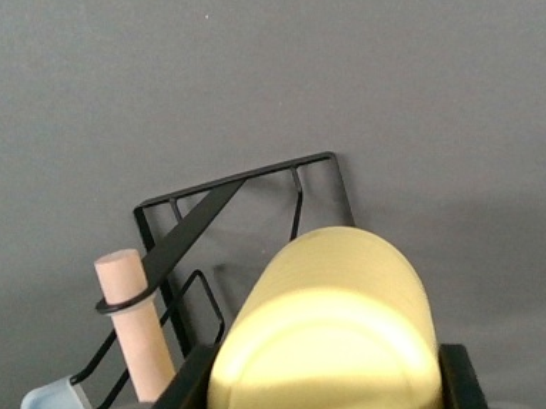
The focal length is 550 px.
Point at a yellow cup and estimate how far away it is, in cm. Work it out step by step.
Pixel: (327, 386)
Endpoints: (211, 374), (439, 374)
Size in the image = 439 - 211 = 228 px
Real size ~ 5.5 cm
Depth = focal length * real size / size in the image = 550 * 5.5 / 228 = 13.3 cm
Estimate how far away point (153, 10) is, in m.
0.33
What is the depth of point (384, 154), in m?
0.35
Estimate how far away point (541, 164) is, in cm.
35.1
